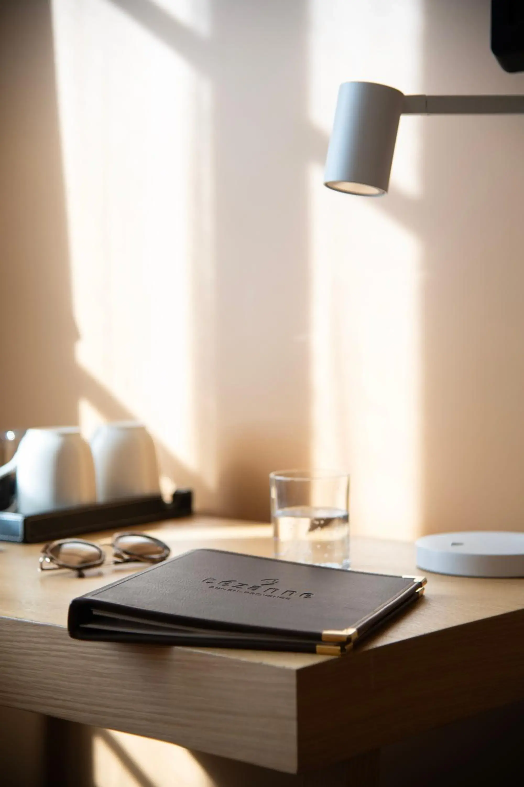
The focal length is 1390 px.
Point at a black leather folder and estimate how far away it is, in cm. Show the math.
Pixel: (244, 603)
Opposite edges: (71, 609), (419, 596)
Apparent span = sqrt((419 - 71)^2 + (609 - 596)^2) = 348 px
Real span ≈ 29.0 cm
Distance from the camera = focal length * real span / apparent span = 1390 * 29.0 / 348 = 115.8 cm
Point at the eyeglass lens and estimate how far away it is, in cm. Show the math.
Pixel: (75, 553)
Opposite edges: (47, 551), (103, 555)
Apparent span = sqrt((103 - 47)^2 + (555 - 551)^2) = 56 px
Real span ≈ 5.5 cm
Distance from the camera = focal length * real span / apparent span = 1390 * 5.5 / 56 = 136.5 cm
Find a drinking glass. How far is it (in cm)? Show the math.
Pixel: (311, 516)
Opposite edges: (298, 470), (325, 565)
Apparent span = sqrt((325 - 298)^2 + (565 - 470)^2) = 99 px
Real span ≈ 9.8 cm
Distance from the camera = focal length * real span / apparent span = 1390 * 9.8 / 99 = 137.6 cm
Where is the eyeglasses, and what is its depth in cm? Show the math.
Pixel: (97, 555)
Opposite edges: (40, 558), (167, 547)
Apparent span = sqrt((167 - 40)^2 + (558 - 547)^2) = 127 px
Real span ≈ 12.6 cm
Distance from the camera = focal length * real span / apparent span = 1390 * 12.6 / 127 = 137.9 cm
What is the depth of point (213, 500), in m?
1.76
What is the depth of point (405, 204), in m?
1.54
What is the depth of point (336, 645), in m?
1.08
